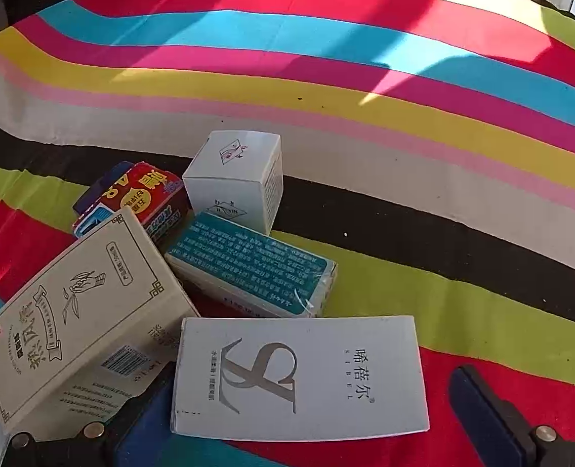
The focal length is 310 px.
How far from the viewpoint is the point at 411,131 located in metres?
0.226

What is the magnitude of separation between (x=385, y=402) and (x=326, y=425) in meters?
0.020

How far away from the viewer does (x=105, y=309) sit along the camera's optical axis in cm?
9.0

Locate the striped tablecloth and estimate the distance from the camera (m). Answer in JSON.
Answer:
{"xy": [425, 177], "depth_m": 0.195}

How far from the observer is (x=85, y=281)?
96 millimetres

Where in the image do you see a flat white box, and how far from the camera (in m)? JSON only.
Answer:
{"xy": [299, 380], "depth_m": 0.090}

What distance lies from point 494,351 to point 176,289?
0.477 feet

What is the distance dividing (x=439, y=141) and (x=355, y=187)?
0.094 m

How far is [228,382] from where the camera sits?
90 millimetres

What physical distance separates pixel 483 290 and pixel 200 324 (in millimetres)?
142

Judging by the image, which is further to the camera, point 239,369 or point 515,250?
point 515,250

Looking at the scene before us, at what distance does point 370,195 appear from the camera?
0.611 ft

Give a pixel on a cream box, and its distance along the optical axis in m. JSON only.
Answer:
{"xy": [81, 309], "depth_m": 0.090}

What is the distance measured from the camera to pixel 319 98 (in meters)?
0.256

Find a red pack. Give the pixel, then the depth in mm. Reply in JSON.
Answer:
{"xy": [147, 200], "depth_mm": 149}

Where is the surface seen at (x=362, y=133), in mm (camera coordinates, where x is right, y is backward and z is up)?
(55, -226, 77)

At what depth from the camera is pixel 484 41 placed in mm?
242

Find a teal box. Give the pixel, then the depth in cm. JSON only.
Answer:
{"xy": [253, 273], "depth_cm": 12.4}

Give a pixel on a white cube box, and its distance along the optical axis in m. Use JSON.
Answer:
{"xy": [236, 177], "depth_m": 0.139}

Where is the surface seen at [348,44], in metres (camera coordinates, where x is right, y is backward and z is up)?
(0.058, -0.278, 0.200)

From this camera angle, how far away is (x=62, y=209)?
197 millimetres

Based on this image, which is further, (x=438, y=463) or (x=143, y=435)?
(x=438, y=463)

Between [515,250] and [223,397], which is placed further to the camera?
[515,250]
